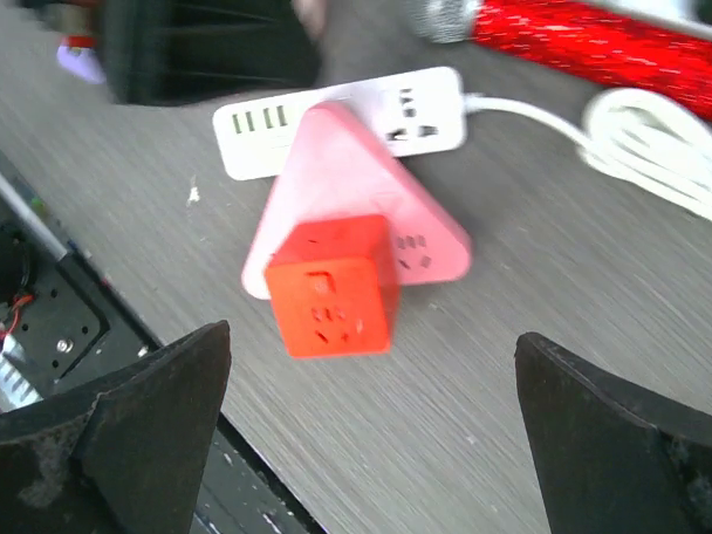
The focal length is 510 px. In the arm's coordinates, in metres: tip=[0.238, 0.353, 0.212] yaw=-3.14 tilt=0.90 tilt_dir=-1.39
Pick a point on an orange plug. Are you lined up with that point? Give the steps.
Orange plug: pixel (331, 280)
Spot straight below the gripper: (439, 306)
Gap right in the picture ≈ -0.045 m
Gap up in the picture ≈ 0.017 m
Picture right, in the arm's axes = (cos(yaw), sin(yaw)) = (cos(-3.14), sin(-3.14)) = (-1.000, -0.002)
Picture up, in the arm's axes = (-sin(yaw), cos(yaw)) = (0.002, -1.000)
Move = gap right * picture right + gap up * picture up = -0.045 * (-1.000, -0.002) + 0.017 * (0.002, -1.000) = (0.045, -0.017) m
New position = tip + move = (0.238, 0.353) + (0.045, -0.017) = (0.283, 0.336) m
Length of the move = sqrt(0.045^2 + (-0.017)^2) = 0.048 m
Lined up (within 0.02 m)? 0.048 >= 0.02, so no
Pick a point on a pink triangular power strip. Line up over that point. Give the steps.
Pink triangular power strip: pixel (342, 180)
Spot straight below the gripper: (439, 306)
Gap right in the picture ≈ -0.052 m
Gap up in the picture ≈ 0.076 m
Picture right, in the arm's axes = (cos(yaw), sin(yaw)) = (cos(-3.14), sin(-3.14)) = (-1.000, -0.002)
Picture up, in the arm's axes = (-sin(yaw), cos(yaw)) = (0.002, -1.000)
Move = gap right * picture right + gap up * picture up = -0.052 * (-1.000, -0.002) + 0.076 * (0.002, -1.000) = (0.052, -0.076) m
New position = tip + move = (0.238, 0.353) + (0.052, -0.076) = (0.290, 0.277) m
Length of the move = sqrt(0.052^2 + (-0.076)^2) = 0.092 m
Lined up to begin with (within 0.02 m)? 0.092 >= 0.02, so no
